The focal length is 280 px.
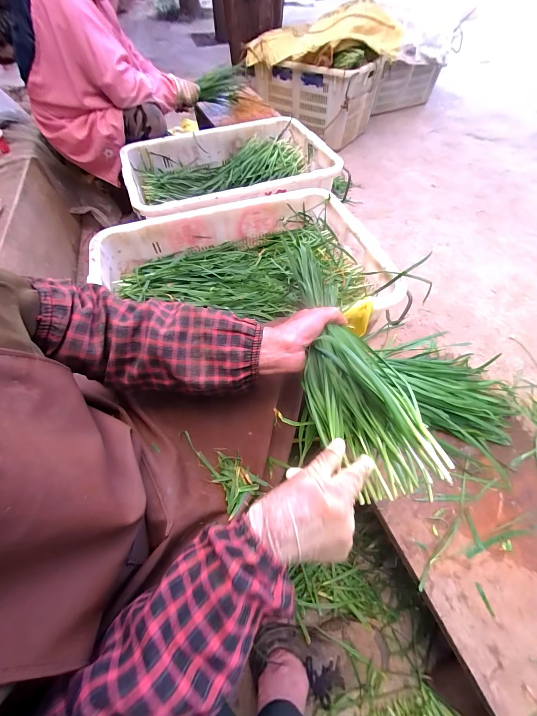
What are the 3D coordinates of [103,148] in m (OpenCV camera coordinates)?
(-0.595, -0.757, 1.013)

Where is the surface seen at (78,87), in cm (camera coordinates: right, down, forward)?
(-60.8, -86.5, 89.6)

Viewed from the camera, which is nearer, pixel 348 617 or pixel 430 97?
pixel 348 617

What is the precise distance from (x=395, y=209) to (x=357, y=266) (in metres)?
0.895

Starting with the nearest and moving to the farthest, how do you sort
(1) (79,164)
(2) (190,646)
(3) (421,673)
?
(2) (190,646) < (3) (421,673) < (1) (79,164)

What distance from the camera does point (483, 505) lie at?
1.535 feet

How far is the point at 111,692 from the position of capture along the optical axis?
0.187 m

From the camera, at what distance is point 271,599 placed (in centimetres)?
22.1

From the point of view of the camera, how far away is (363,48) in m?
1.340

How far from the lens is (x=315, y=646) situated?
0.527 m

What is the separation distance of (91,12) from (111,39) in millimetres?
60

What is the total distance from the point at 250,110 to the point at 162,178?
1.803 feet

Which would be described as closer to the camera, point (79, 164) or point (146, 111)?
point (146, 111)

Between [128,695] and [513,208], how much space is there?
1971 mm

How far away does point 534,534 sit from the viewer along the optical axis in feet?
1.457

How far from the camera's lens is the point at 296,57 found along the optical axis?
1.383m

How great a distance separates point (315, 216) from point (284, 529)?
0.860m

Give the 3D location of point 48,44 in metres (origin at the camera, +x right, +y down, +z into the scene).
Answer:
(-0.651, -0.929, 0.832)

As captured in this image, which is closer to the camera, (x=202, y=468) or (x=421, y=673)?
(x=202, y=468)

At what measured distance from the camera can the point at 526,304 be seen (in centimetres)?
105.5

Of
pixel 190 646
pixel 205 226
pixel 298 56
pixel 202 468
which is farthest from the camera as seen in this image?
pixel 298 56

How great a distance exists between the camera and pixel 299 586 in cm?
60.9

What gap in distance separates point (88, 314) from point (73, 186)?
1269 millimetres
